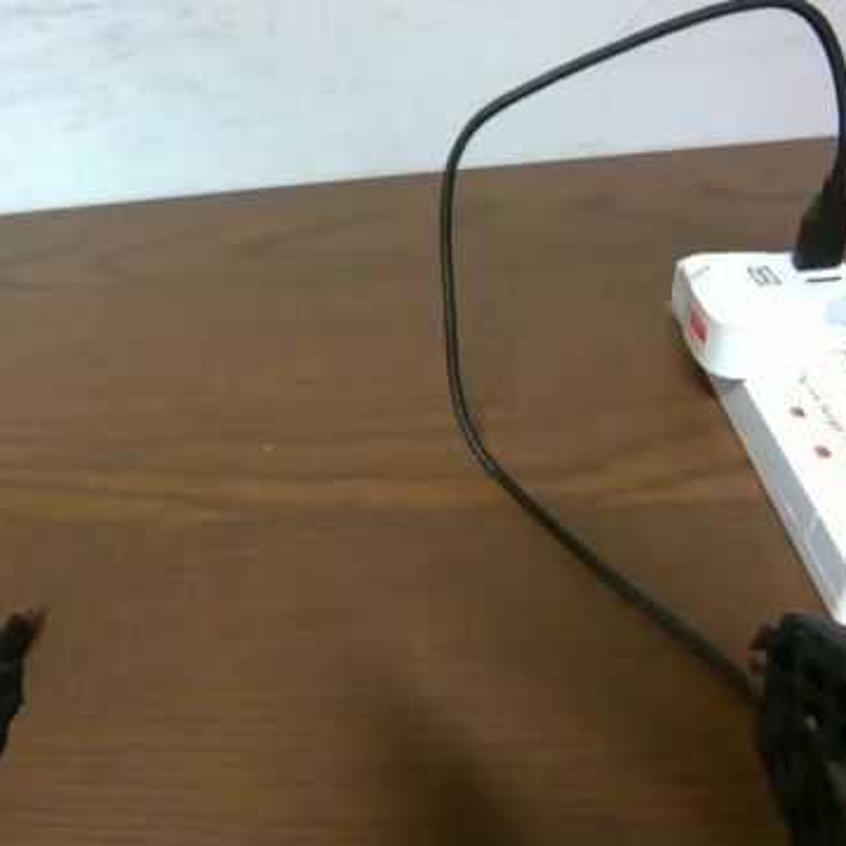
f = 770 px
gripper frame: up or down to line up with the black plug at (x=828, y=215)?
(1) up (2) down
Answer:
1
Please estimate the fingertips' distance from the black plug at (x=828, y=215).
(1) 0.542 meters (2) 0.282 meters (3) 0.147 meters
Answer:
2
